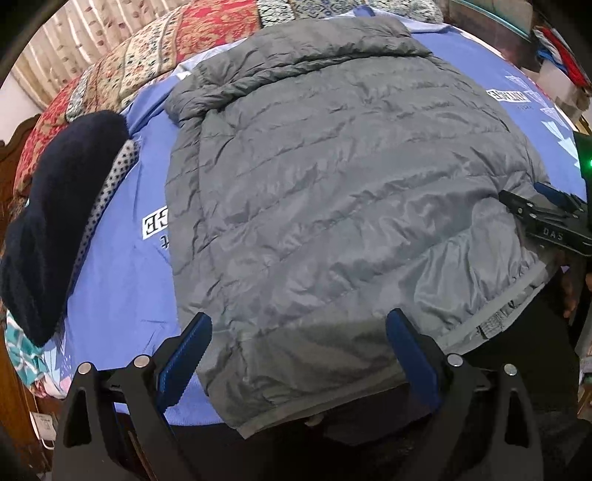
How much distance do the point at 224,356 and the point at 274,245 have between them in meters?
0.095

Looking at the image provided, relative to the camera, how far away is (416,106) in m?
0.192

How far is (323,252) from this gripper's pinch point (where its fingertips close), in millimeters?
45

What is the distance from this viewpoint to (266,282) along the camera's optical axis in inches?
6.59

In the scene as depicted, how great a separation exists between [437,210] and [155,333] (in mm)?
270

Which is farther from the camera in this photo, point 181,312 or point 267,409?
point 181,312

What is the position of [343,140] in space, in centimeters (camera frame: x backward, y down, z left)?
(-19.6, -10.6, -4.5)

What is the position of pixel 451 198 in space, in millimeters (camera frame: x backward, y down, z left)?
(-140, -40, -117)

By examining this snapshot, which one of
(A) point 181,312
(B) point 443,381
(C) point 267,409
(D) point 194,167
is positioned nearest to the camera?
(B) point 443,381

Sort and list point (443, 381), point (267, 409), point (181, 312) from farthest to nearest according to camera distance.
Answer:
point (181, 312) > point (267, 409) > point (443, 381)

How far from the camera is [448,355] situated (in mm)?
65

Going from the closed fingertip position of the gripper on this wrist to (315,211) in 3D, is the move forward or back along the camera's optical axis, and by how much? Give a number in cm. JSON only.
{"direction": "forward", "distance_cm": 4.1}

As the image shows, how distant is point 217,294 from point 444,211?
0.191 metres

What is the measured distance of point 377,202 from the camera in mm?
149

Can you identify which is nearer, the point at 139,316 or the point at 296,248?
the point at 296,248

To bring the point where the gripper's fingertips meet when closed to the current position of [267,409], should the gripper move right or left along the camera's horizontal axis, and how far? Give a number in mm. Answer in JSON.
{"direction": "left", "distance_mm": 20}

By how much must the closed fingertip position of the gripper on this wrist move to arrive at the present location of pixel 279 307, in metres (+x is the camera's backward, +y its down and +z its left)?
(-0.021, 0.004, 0.011)

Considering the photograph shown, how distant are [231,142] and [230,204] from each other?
0.336ft

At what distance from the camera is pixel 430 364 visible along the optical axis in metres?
0.064

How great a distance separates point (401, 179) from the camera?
14.9cm

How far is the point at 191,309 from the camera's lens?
0.178 meters

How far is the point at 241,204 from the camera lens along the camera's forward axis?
203mm

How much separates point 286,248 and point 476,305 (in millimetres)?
151

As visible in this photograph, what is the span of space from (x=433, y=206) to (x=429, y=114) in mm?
132

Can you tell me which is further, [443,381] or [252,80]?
[252,80]

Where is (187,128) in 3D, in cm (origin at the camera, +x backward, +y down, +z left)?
(-25.9, -17.2, 15.3)

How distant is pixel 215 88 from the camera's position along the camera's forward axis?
0.886 ft
